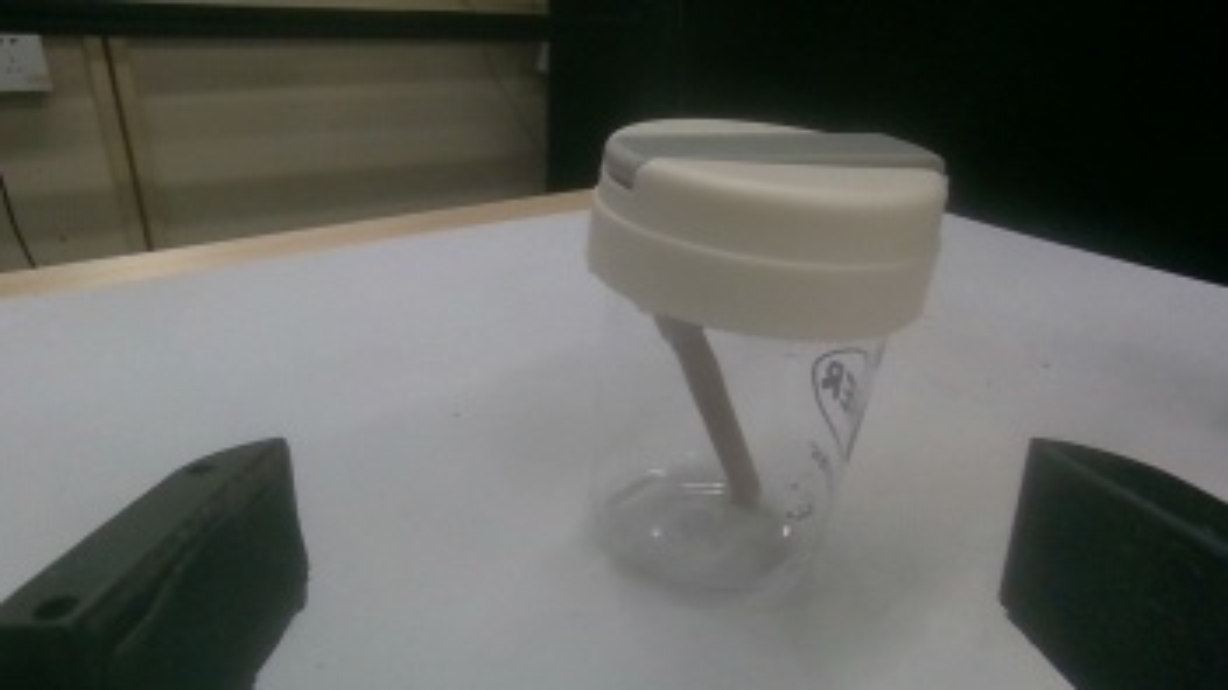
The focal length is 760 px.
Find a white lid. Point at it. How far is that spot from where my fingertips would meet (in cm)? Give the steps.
Where the fingertips would meet: at (638, 471), depth: about 11.4 cm
White lid: at (760, 222), depth: about 14.8 cm
Forward = object depth - fingertip depth = 14.8 - 11.4 = 3.4 cm
Right of the fingertips: about 2.7 cm
Down from the fingertips: about -4.6 cm
Straight-line distance = sqrt(forward^2 + right^2 + down^2) = sqrt(3.4^2 + 2.7^2 + (-4.6)^2) = 6.3 cm
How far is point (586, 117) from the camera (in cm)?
155.3
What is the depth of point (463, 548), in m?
0.226
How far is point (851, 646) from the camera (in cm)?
20.4
